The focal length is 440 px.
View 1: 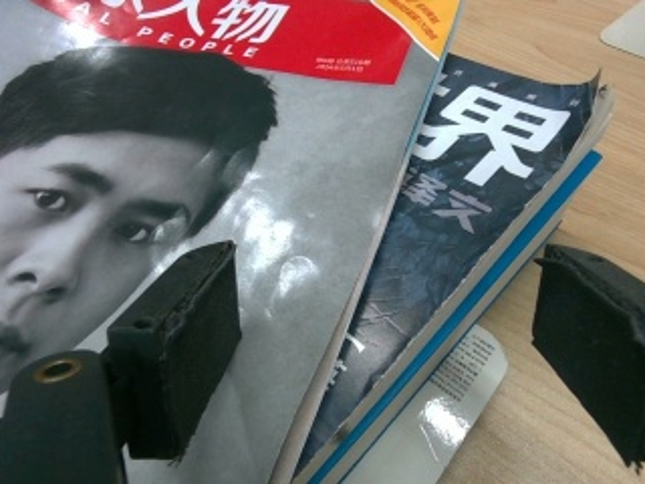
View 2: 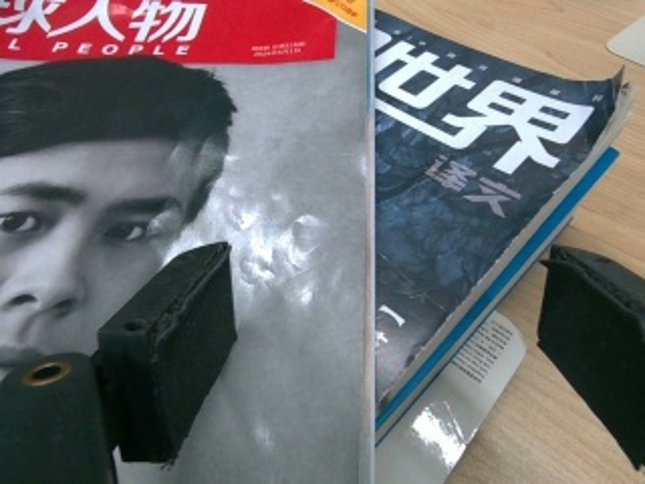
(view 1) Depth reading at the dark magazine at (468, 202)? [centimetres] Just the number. 12.1
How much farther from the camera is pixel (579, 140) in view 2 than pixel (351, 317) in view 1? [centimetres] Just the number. 2.3
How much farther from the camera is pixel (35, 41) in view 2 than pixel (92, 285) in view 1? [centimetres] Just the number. 7.6
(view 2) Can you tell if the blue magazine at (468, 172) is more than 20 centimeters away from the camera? no
